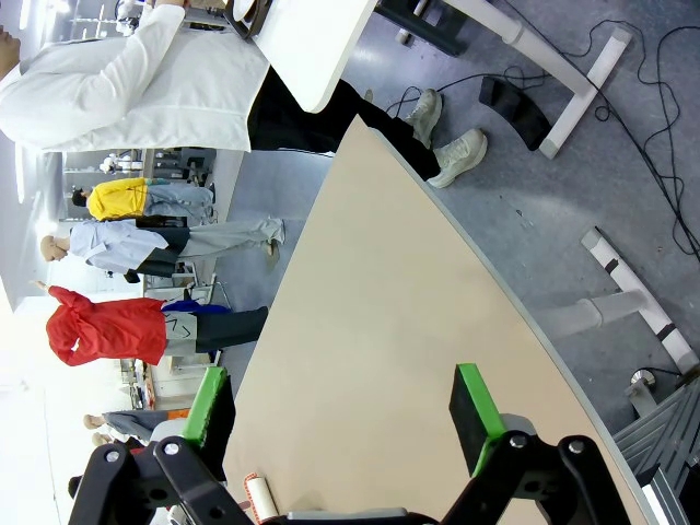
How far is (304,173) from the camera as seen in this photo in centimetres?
245.8

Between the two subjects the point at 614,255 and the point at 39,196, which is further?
the point at 39,196

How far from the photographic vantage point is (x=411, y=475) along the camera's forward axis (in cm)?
41.8

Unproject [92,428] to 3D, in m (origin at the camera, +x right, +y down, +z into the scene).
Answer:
(-2.816, 1.715, 3.435)

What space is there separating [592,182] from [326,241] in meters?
0.875

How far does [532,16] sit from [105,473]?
1529 mm

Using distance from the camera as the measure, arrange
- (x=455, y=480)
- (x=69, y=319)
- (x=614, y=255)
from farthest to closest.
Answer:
(x=69, y=319) > (x=614, y=255) > (x=455, y=480)

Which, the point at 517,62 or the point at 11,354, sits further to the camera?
the point at 11,354

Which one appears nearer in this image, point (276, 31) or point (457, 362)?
point (457, 362)

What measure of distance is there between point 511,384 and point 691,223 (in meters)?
0.893

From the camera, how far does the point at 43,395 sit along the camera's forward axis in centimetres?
424.3

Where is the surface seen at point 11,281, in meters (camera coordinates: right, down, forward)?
(-4.564, 0.150, 3.927)

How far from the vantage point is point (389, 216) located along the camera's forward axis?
448mm

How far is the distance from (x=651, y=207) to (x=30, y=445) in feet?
21.012

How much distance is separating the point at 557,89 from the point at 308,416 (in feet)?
3.825

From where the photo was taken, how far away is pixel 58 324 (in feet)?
7.142

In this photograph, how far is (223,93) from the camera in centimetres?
89.1

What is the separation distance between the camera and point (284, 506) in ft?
2.428

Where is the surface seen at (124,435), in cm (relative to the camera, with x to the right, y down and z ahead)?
(-254.9, 185.5, 368.1)

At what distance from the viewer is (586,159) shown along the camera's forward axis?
3.265ft

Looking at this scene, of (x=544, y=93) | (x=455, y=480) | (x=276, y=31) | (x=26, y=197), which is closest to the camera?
(x=455, y=480)

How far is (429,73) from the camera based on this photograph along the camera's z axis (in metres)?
1.492

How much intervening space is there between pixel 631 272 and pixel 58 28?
20.249ft
